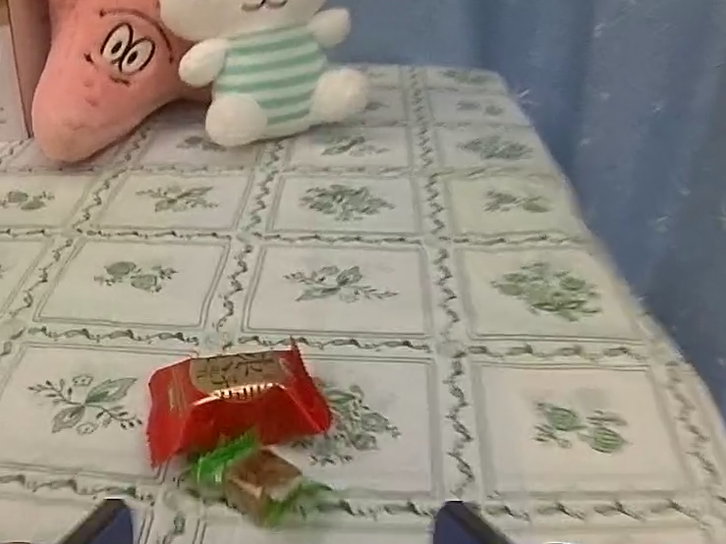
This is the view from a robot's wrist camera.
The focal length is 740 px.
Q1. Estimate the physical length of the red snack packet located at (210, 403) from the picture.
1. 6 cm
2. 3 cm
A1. 1

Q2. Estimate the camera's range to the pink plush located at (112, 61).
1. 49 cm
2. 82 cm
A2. 1

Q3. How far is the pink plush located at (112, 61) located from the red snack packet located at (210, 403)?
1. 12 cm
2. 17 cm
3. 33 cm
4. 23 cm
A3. 3

